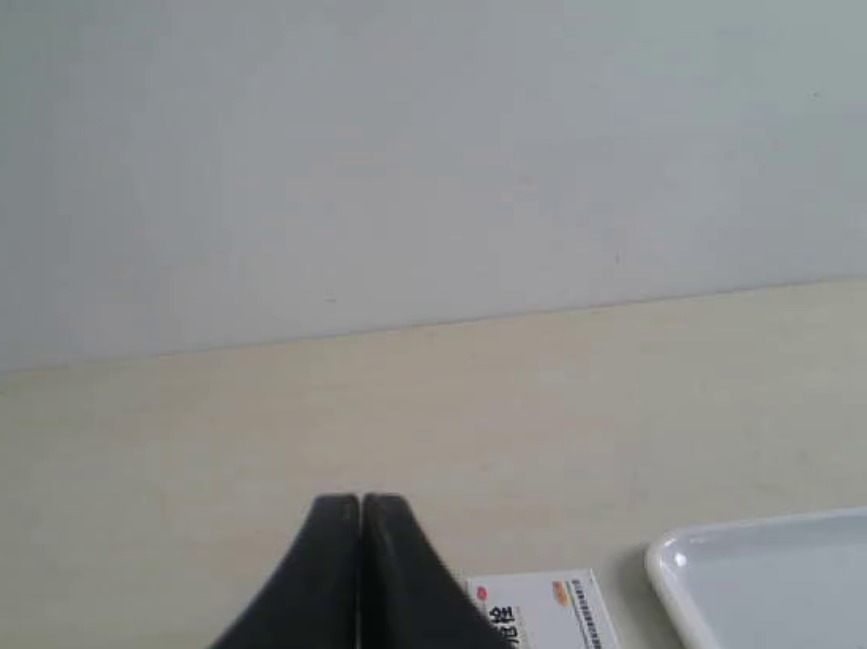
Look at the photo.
How far in front of the end effector tip, along its axis, is the tray at (773, 618)? Give it in inches. Digits only.
8
Tool tip moves 3 inches along its heading. Still short of the medicine box at (567, 633) afterwards? Yes or no?
Yes.
left/right distance from the fingertips to the tray at (773, 618)
Give it in inches.
right by 7
I'm aiming for the medicine box at (567, 633): left or right from here?
right
